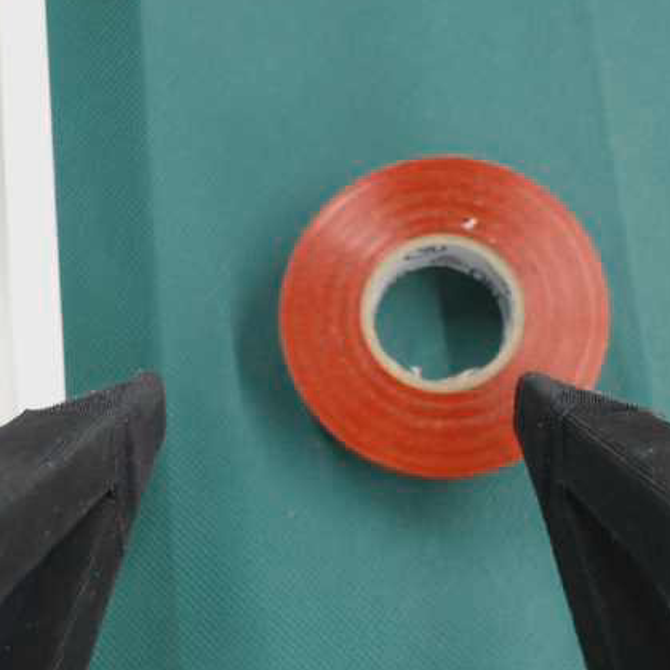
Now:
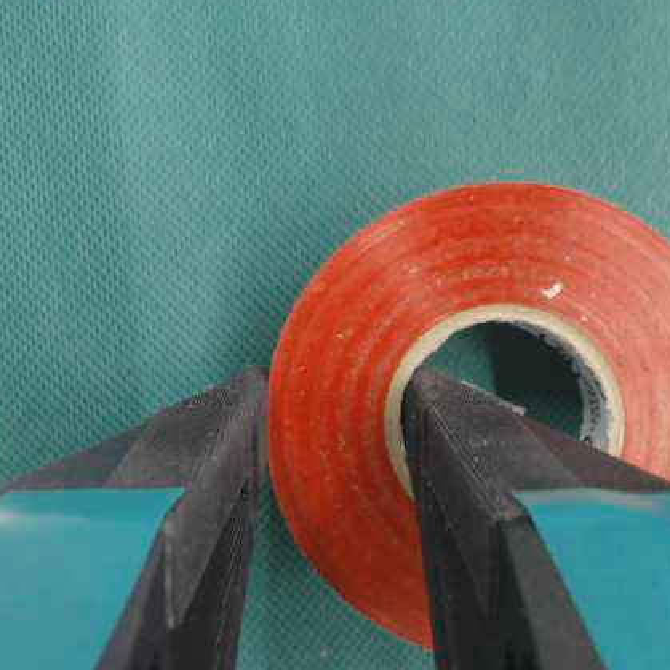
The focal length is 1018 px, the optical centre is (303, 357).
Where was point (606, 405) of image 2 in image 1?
[512, 298]
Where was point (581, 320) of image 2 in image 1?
[490, 242]
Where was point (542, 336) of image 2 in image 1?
[469, 271]
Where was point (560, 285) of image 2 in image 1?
[474, 219]
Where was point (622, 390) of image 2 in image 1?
[522, 287]
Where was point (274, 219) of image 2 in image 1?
[277, 205]
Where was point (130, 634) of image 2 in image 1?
on the gripper
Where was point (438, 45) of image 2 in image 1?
[384, 87]
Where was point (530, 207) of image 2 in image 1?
[449, 170]
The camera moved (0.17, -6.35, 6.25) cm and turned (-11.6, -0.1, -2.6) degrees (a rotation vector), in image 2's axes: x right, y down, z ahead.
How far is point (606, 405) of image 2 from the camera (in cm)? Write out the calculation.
In image 1: (512, 298)
Lens distortion: small
Without the rotation = (512, 298) rotated by (11.6, 0.1, 2.6) degrees = (528, 96)
Parallax in y = 96 - 405 = -309 px
Pixels from centre = 96 - 357 = -261 px
Depth = (focal length * move down - pixels from centre * move ahead) / parallax = (1018 * (-6.35) - (-261) * 6.25) / (-309) = (-6464.3 - (-1631.25)) / (-309) = -4833.05 / (-309) = 15.6 cm
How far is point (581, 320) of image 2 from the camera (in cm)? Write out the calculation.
In image 1: (490, 242)
Lens distortion: small
Without the rotation = (490, 242) rotated by (11.6, 0.1, 2.6) degrees = (510, 35)
Parallax in y = 35 - 320 = -285 px
Pixels from centre = 35 - 357 = -322 px
Depth = (focal length * move down - pixels from centre * move ahead) / parallax = (1018 * (-6.35) - (-322) * 6.25) / (-285) = (-6464.3 - (-2012.5)) / (-285) = -4451.8 / (-285) = 15.6 cm
